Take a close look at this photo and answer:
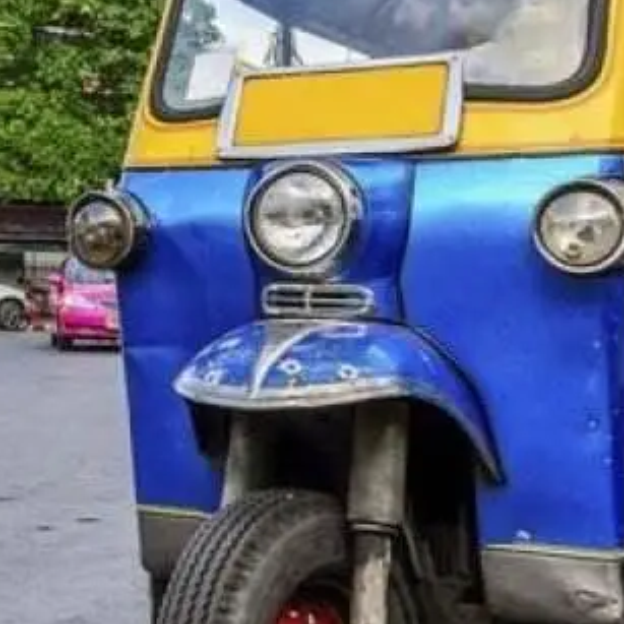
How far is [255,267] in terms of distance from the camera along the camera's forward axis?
150 inches

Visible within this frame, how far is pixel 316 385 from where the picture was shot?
3.33 metres

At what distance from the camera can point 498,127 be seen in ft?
11.9

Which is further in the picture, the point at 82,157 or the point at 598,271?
the point at 82,157

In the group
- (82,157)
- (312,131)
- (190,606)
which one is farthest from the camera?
(82,157)

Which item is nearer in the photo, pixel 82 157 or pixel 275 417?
pixel 275 417

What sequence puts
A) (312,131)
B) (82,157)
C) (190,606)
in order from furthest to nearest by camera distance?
(82,157)
(312,131)
(190,606)

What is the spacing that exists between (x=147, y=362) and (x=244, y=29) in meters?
0.89

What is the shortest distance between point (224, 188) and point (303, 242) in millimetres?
349

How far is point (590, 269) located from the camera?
3.40 metres

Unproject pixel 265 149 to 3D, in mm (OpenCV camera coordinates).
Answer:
(-111, -387, 3892)

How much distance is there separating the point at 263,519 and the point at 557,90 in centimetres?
114

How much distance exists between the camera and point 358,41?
4.03 metres

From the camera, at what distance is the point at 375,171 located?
3.70 meters

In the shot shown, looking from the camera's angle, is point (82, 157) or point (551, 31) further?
point (82, 157)

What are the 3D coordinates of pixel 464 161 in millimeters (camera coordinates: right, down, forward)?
(339, -334, 3637)

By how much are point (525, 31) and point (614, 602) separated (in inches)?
50.7

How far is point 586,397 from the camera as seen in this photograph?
351 cm

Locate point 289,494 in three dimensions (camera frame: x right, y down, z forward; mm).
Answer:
(-47, 378, 3463)

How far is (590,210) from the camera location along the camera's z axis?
11.2 feet

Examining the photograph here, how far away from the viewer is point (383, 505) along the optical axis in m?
3.45

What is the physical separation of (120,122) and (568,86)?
32.8 meters

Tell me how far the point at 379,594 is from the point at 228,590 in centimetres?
37
